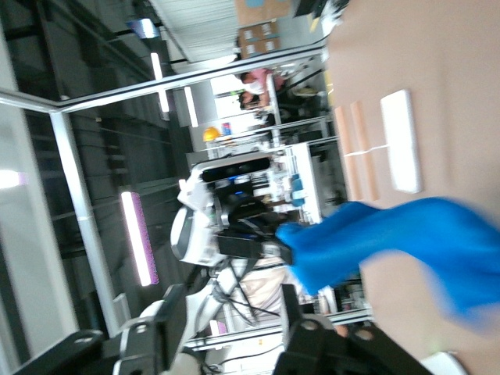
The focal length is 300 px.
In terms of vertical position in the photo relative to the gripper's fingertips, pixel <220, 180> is further up.
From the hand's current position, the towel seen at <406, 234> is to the right.
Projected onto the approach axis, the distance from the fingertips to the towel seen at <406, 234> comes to 13.7 cm.
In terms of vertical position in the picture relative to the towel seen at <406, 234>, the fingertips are further down.
